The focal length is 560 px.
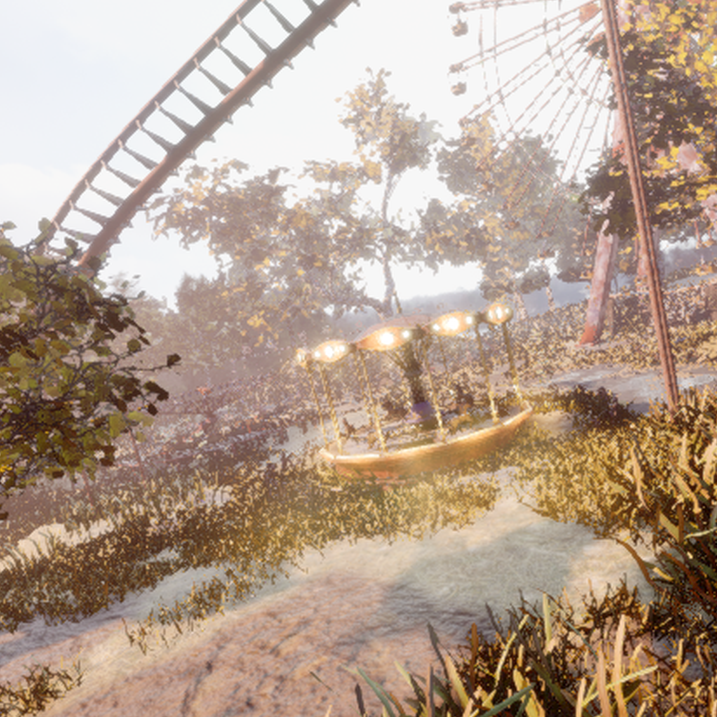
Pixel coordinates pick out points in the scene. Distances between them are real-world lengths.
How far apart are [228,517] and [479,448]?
9.11 metres

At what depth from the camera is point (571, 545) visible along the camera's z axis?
793cm

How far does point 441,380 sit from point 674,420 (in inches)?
1411

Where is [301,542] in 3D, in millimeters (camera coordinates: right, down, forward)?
(-1031, 3483, 10339)

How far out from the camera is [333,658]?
6.59m

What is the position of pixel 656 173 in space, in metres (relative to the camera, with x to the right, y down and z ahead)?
(15.58, -9.52, 28.47)

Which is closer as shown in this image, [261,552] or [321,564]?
[321,564]

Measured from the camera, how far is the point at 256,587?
931cm

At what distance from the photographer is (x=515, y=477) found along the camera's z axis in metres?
12.2

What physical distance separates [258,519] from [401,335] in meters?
8.06

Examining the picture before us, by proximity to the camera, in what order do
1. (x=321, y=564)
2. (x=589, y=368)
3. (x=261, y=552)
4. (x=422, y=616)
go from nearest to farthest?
(x=422, y=616) → (x=321, y=564) → (x=261, y=552) → (x=589, y=368)

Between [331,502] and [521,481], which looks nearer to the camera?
[521,481]

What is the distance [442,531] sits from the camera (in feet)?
32.2

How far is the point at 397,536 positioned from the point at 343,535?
1.07 m

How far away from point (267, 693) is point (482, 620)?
268 centimetres

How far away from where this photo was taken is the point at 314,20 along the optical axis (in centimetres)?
1654

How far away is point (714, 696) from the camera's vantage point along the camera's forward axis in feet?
13.1

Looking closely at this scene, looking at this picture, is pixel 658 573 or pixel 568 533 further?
pixel 568 533

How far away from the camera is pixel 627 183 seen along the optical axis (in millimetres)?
31436

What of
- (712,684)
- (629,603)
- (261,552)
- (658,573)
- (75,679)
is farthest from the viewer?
(261,552)

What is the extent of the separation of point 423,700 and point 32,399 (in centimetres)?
544

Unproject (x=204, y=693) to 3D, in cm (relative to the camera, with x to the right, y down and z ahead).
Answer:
(-183, 405, 658)

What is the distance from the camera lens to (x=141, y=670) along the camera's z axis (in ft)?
24.8
